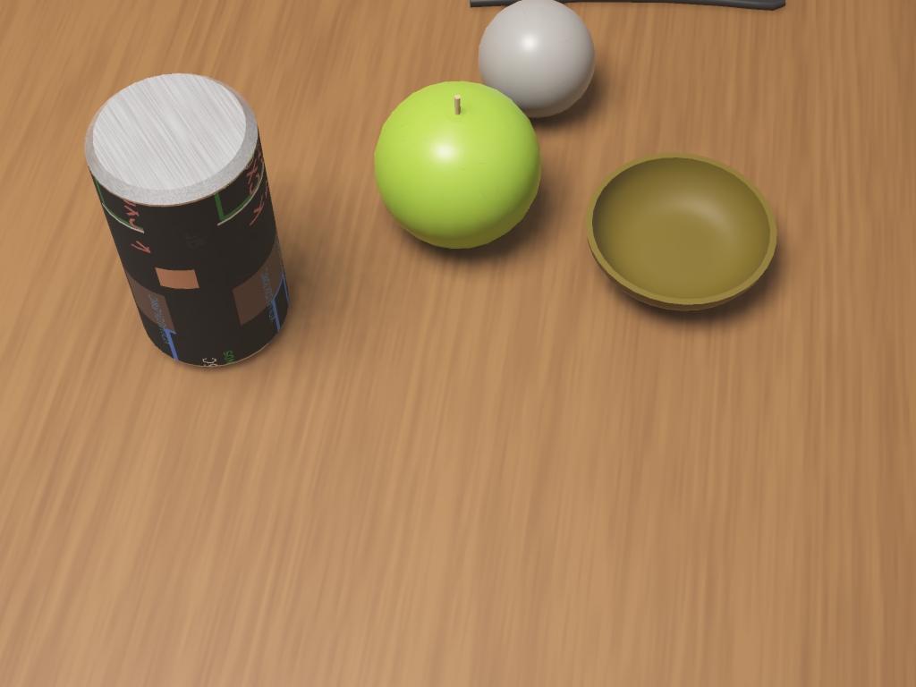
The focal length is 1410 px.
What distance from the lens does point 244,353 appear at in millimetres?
616

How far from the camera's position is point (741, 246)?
0.65m

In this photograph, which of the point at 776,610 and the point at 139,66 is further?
the point at 139,66

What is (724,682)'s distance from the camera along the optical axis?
54.5 centimetres

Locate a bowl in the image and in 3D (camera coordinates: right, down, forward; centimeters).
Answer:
[680, 231], at (10.4, -5.2, 65.7)

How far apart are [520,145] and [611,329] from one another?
9.2 centimetres

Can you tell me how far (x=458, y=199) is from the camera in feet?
1.99

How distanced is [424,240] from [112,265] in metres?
0.15

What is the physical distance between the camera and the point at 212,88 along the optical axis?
1.797 feet

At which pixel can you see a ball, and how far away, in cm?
[538,56], 65.5 cm

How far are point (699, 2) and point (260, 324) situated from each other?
302 mm

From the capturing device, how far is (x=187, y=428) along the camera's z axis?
0.61 meters

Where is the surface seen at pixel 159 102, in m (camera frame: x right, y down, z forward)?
(-0.115, -0.093, 0.544)

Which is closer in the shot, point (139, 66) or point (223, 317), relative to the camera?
point (223, 317)

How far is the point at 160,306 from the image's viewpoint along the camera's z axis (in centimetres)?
58.3

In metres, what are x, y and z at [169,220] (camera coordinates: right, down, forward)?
(-0.108, -0.046, 0.530)

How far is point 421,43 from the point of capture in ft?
2.39

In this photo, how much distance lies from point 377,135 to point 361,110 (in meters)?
0.02
